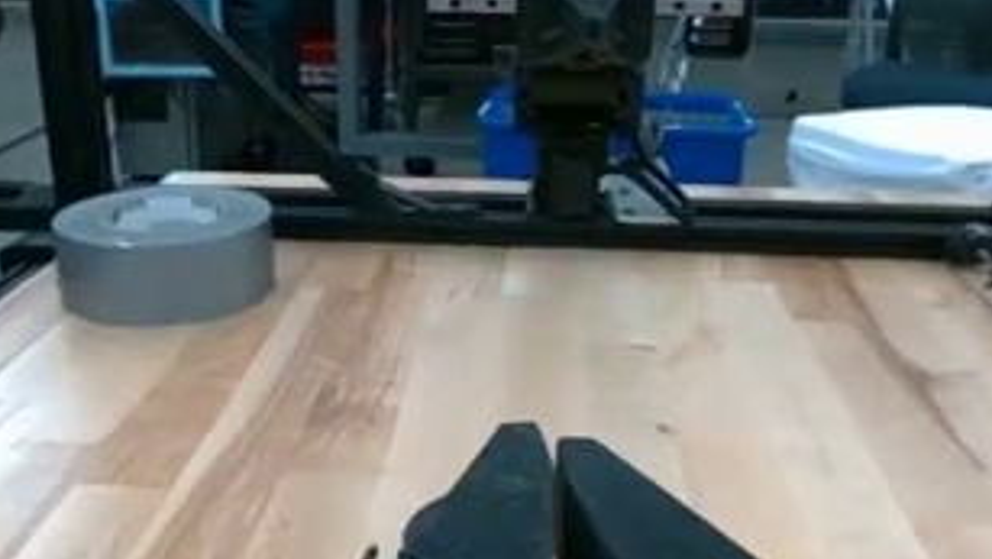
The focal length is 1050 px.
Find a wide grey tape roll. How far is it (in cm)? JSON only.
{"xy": [166, 253], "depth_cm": 60.8}
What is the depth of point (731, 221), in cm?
76.2
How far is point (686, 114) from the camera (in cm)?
223.3
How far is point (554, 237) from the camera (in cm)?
75.7
